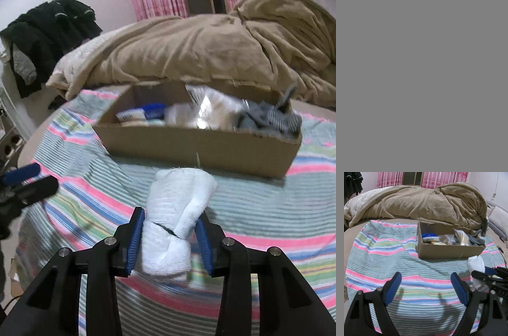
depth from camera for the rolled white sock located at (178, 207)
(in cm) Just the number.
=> 10.2
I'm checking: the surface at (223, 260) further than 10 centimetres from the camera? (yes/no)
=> no
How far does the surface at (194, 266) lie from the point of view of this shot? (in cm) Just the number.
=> 13.4
